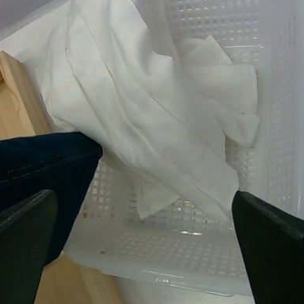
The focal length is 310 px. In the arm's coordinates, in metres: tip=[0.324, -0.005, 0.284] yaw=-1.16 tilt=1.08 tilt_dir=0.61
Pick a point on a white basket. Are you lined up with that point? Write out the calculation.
White basket: at (271, 193)
Spot straight below the gripper: (204, 201)
Gap right in the picture ≈ 0.075 m
Gap up in the picture ≈ 0.010 m
Picture right, in the arm's axes = (cos(yaw), sin(yaw)) = (cos(-1.16), sin(-1.16)) = (0.399, -0.917)
Picture up, in the arm's axes = (-sin(yaw), cos(yaw)) = (0.917, 0.399)
Move = gap right * picture right + gap up * picture up = 0.075 * (0.399, -0.917) + 0.010 * (0.917, 0.399) = (0.039, -0.065) m
New position = tip + move = (0.324, -0.005) + (0.039, -0.065) = (0.363, -0.070) m
Distance to move = sqrt(0.039^2 + (-0.065)^2) = 0.076 m
Lined up (within 0.02 m)? 0.076 >= 0.02, so no
